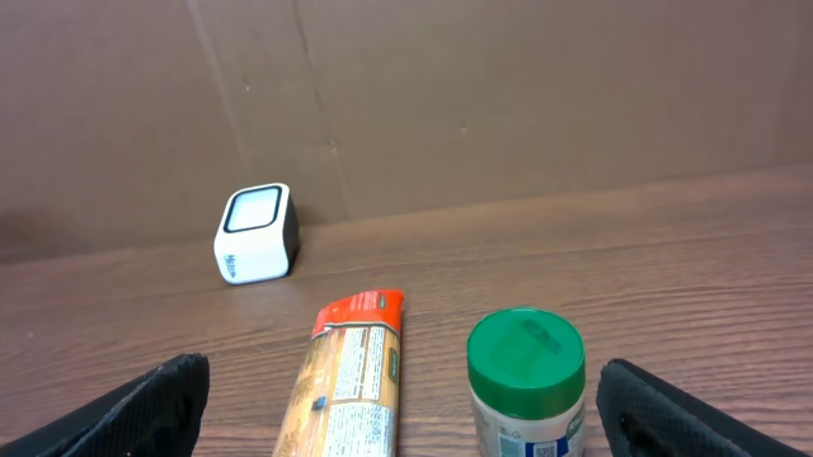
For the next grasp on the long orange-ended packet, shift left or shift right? Left for the long orange-ended packet.
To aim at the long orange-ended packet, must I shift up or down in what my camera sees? Go down to aim at the long orange-ended packet.
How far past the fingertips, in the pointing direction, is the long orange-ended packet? Something like 133 mm.
